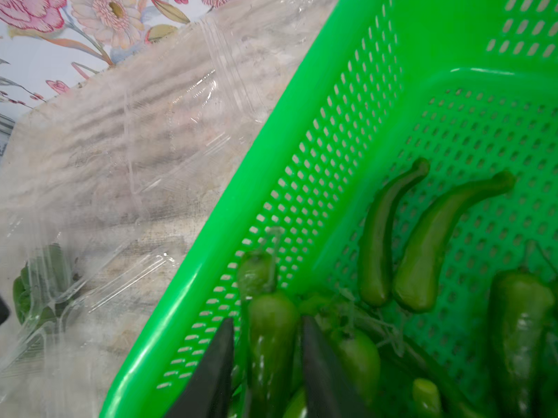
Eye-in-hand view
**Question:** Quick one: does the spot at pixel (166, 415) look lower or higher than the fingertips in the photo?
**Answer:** lower

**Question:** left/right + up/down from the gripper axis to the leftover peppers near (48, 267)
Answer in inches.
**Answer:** left: 13.5 in, down: 6.4 in

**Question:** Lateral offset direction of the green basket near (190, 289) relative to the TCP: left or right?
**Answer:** left

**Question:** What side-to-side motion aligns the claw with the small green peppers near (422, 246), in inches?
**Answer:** right: 3.4 in

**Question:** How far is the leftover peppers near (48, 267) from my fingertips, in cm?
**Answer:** 43.8 cm

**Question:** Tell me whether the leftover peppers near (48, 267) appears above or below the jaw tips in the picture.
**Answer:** above

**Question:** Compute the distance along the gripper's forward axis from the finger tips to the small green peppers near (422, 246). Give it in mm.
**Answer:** 43 mm

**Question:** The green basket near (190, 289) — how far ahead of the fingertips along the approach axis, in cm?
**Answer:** 2.8 cm

